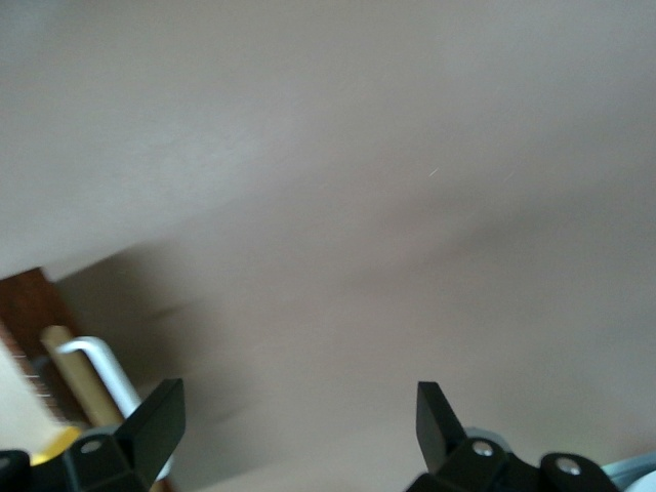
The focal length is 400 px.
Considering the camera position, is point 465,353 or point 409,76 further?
point 465,353

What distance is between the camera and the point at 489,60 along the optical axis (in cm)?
43.6

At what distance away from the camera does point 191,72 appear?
44.7 centimetres

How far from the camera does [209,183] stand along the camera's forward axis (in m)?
0.474

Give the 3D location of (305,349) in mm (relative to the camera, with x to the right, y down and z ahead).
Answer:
(-32, 133, 519)

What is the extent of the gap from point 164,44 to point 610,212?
553 millimetres

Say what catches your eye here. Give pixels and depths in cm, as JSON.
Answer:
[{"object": "handle", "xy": [97, 365], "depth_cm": 37.7}]

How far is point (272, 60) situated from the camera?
0.442 meters

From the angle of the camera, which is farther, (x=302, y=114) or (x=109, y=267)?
(x=109, y=267)

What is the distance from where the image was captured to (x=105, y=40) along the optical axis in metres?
0.442

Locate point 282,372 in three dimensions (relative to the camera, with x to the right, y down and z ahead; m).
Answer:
(-0.064, 0.166, 0.528)

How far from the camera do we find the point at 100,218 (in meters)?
0.487

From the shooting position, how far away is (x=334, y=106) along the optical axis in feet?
1.479

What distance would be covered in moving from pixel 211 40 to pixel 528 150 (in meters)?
0.380

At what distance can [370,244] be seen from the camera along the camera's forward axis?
486 mm

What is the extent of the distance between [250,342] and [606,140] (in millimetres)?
493

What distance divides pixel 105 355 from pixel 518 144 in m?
0.493

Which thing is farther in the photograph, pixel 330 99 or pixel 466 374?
pixel 466 374
